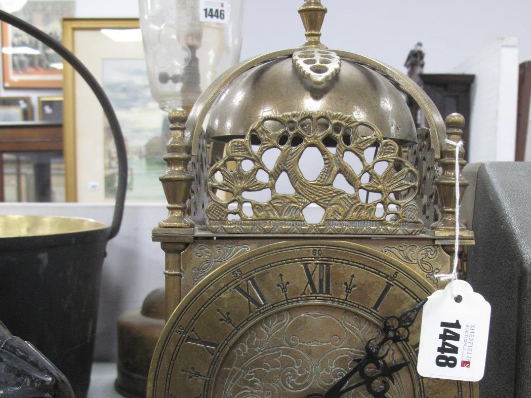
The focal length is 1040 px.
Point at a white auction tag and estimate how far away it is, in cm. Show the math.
Position in the image: (454, 333)
Opposite edges: (449, 379), (460, 280)
Size in pixels = √((460 - 449)² + (379 - 280)²) = 100 px
Actual size ≈ 5.4 cm
Depth = focal length · actual size / size in pixels = 1040 · 5.4 / 100 = 56.2 cm
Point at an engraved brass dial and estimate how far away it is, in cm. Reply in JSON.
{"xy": [287, 372], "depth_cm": 57.9}
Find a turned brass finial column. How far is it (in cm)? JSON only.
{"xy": [172, 287], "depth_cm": 57.5}
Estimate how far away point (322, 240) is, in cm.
57.2
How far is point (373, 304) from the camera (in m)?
0.574
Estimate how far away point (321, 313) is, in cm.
57.6
